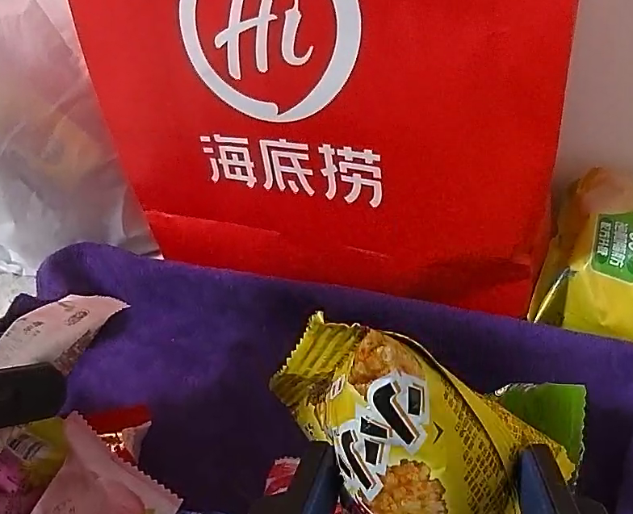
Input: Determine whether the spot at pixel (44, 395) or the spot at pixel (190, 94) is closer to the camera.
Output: The spot at pixel (44, 395).
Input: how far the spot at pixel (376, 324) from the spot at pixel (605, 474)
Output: 4.7 inches.
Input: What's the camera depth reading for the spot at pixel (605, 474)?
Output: 6.0 inches.
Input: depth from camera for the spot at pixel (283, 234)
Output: 9.6 inches.
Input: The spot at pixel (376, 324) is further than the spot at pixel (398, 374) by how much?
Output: 5.2 inches.
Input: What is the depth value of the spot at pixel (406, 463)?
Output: 3.4 inches.
